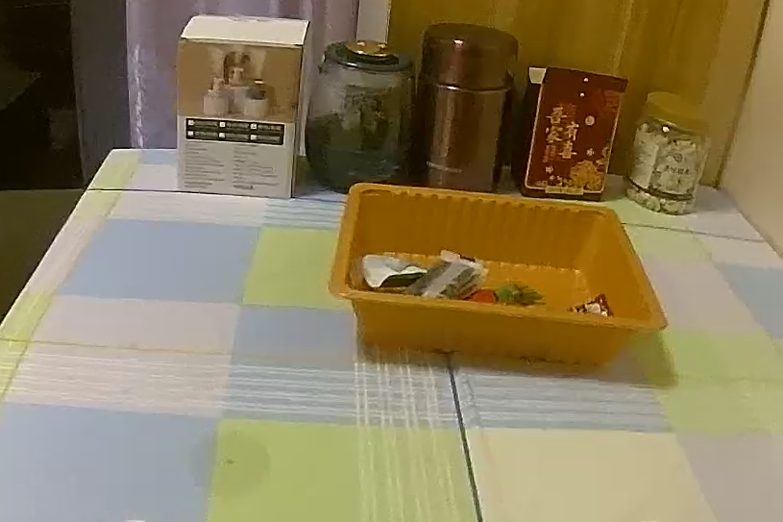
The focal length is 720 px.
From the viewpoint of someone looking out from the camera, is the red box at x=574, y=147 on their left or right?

right

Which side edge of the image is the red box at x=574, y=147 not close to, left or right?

left

